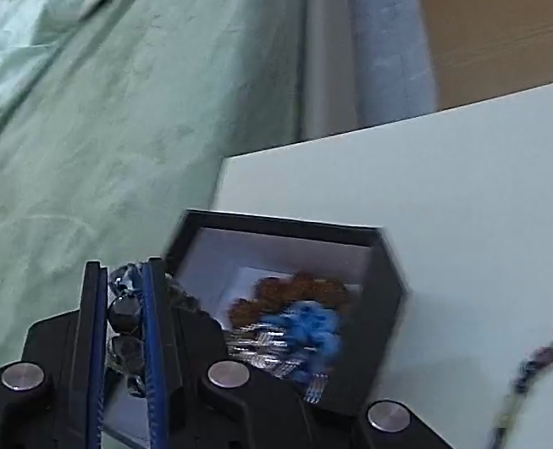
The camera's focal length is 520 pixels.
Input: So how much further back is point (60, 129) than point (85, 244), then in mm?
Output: 126 millimeters
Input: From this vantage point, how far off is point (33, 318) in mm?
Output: 362 millimeters
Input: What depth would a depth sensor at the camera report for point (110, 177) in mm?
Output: 420 millimeters
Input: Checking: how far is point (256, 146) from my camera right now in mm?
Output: 437 millimeters
